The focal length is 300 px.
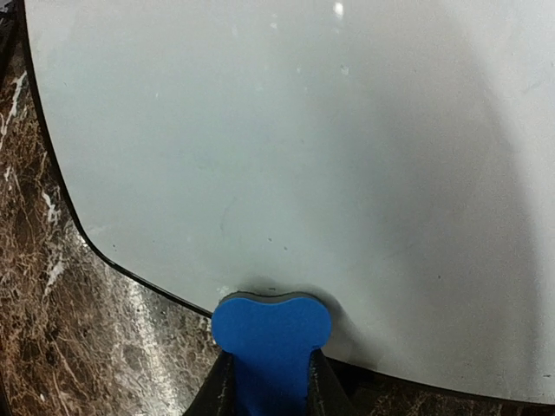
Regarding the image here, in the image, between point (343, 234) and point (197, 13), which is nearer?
point (197, 13)

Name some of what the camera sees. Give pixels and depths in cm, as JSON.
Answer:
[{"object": "blue eraser", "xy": [270, 334], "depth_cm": 8.5}]

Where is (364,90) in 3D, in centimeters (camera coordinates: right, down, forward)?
(2.2, -2.7, 6.2)

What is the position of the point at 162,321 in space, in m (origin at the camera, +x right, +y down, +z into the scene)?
(-0.060, 0.063, 0.150)

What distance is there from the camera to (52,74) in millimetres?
81

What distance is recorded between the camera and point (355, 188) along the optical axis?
0.075 metres

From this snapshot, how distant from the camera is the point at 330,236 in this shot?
0.278 feet

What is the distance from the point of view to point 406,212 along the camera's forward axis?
7.4 centimetres

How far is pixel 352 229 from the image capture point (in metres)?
0.082

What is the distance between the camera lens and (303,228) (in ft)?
0.283

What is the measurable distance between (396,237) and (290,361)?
0.162ft

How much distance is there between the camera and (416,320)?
91 millimetres

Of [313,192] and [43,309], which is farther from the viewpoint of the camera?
[43,309]

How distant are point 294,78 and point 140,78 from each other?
0.045 m

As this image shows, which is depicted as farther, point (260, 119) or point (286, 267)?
point (286, 267)

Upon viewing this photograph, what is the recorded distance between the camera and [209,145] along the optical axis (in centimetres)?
8.1

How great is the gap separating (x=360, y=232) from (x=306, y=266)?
22 millimetres

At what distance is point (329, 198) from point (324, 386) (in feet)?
0.170
